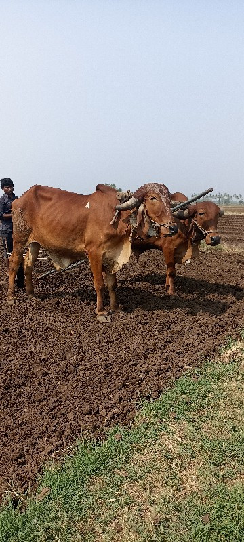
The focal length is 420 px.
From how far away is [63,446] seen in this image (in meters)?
4.05

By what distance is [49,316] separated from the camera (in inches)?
289

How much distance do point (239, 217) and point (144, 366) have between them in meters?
32.9

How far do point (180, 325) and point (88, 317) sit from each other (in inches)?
64.1

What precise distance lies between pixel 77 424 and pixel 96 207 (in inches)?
148

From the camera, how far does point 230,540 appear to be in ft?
9.77

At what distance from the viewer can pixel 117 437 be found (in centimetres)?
411

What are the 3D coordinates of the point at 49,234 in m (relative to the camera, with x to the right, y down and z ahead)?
(-1.30, -0.65, 7.45)

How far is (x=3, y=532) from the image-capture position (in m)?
3.15

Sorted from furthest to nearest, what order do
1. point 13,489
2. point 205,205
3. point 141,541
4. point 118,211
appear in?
point 205,205, point 118,211, point 13,489, point 141,541

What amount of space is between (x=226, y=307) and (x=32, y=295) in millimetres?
3778

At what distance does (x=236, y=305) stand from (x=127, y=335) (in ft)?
8.20

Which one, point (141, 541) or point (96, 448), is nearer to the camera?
point (141, 541)

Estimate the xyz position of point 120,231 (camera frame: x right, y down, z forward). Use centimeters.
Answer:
(-2, -65, 684)

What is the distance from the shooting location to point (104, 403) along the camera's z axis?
4.68 metres

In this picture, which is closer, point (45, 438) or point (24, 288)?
point (45, 438)

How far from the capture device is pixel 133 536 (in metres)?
3.09

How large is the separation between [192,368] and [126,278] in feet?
15.8

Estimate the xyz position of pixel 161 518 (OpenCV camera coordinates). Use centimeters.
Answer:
(30, 190, 321)

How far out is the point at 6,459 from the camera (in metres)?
3.93

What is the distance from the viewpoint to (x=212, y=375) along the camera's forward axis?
5.18 meters

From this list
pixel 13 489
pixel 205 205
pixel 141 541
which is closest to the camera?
pixel 141 541

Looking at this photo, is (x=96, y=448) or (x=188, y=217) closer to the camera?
(x=96, y=448)
